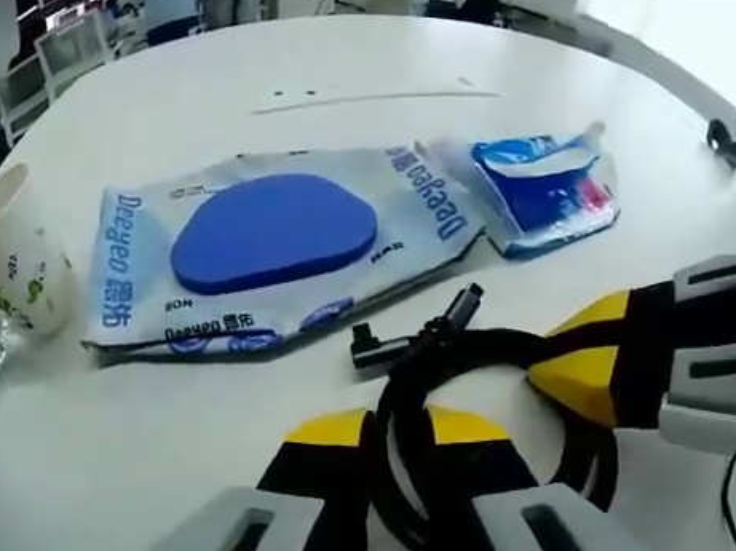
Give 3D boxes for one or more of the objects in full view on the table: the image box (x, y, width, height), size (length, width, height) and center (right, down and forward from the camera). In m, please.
1. wet wipes package: [83, 145, 401, 214]; [0.207, 0.127, 0.025]; [-0.053, -0.025, 0.173] m

